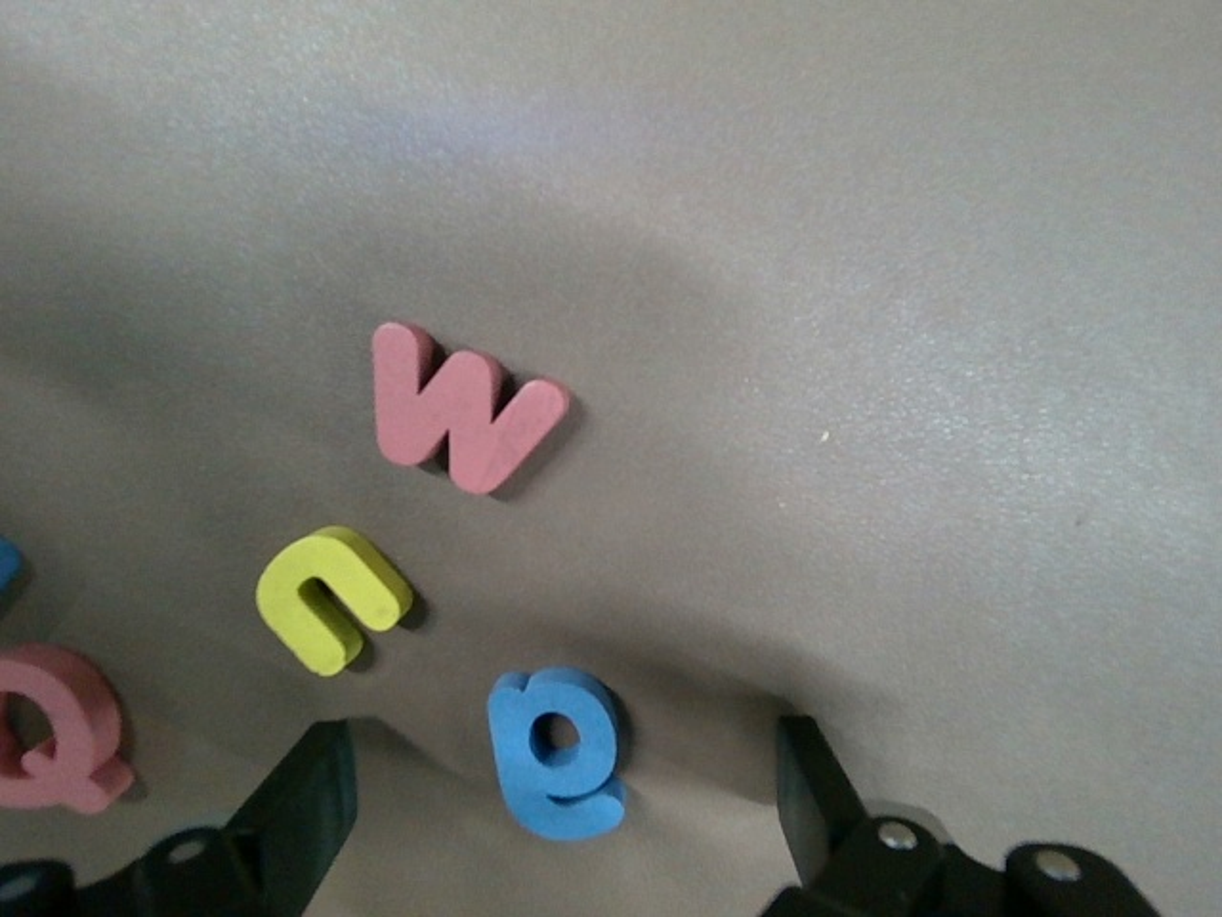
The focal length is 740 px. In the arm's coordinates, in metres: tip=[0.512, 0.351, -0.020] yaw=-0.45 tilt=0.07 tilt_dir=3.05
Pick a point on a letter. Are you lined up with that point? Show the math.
Letter: pixel (566, 793)
Spot straight below the gripper: (566, 730)
Gap right in the image ≈ 0.003 m
Gap up in the image ≈ -0.001 m
Image right, in the arm's axes = (cos(yaw), sin(yaw)) = (cos(-0.45), sin(-0.45)) = (0.900, -0.435)
Image up, in the arm's axes = (-sin(yaw), cos(yaw)) = (0.435, 0.900)
Move = gap right × image right + gap up × image up = 0.003 × (0.900, -0.435) + (-0.001) × (0.435, 0.900) = (0.002, -0.002) m
Target = tip + move = (0.512, 0.351) + (0.002, -0.002) = (0.514, 0.349) m
Length of the move = √(0.002² + (-0.002)²) = 0.003 m
Lined up (within 0.02 m)? 0.003 < 0.02, so yes
